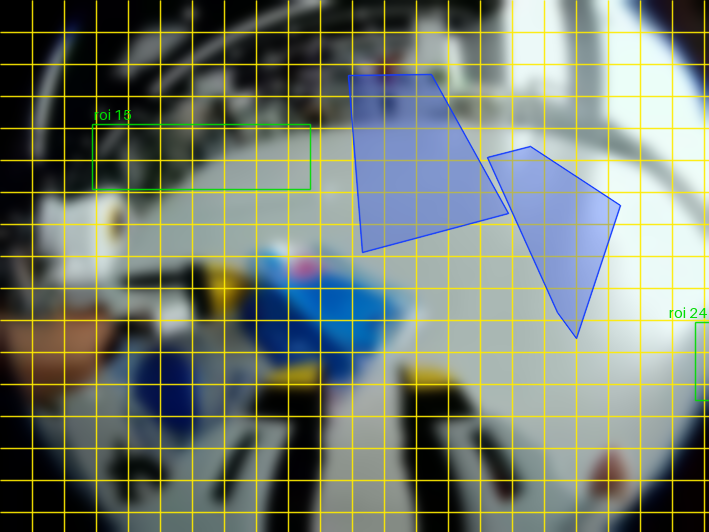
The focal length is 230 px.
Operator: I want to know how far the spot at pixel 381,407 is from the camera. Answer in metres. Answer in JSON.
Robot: {"estimate_m": 0.131}
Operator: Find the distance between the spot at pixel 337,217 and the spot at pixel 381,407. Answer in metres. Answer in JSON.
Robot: {"estimate_m": 0.230}
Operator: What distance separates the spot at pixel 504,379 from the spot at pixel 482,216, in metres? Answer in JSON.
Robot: {"estimate_m": 0.199}
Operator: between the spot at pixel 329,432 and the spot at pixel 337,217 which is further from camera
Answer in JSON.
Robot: {"estimate": "spot at pixel 337,217"}
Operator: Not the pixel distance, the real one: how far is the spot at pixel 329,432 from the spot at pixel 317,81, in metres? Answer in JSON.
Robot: {"estimate_m": 3.284}
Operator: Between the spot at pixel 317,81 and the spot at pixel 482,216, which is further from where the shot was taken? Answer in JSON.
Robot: {"estimate": "spot at pixel 317,81"}
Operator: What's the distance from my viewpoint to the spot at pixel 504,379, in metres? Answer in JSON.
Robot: {"estimate_m": 0.125}
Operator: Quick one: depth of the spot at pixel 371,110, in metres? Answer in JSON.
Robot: {"estimate_m": 2.381}
